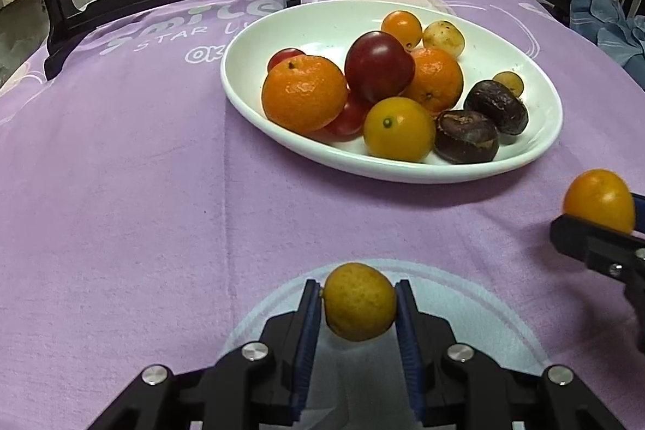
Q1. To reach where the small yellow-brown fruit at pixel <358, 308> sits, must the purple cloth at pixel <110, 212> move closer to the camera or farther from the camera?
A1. closer

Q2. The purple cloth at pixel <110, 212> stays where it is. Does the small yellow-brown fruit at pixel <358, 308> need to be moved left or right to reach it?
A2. left

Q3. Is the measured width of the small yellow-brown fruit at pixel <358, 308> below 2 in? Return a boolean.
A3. true

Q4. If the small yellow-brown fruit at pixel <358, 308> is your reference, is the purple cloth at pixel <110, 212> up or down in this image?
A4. up

